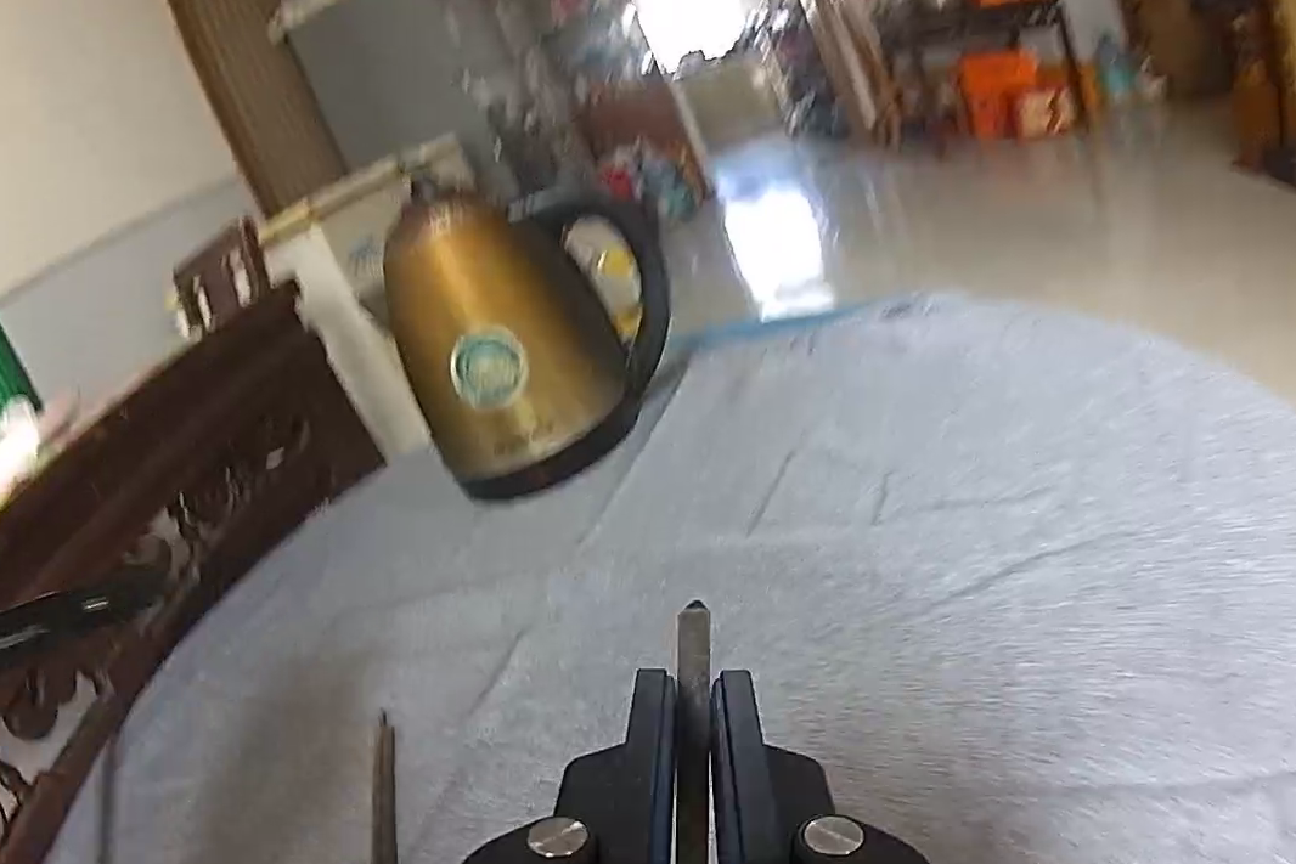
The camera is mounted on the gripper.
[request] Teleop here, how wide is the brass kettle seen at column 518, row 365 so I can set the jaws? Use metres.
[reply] 0.200m wide.
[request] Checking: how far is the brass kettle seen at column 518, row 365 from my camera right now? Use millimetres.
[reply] Depth: 487mm.
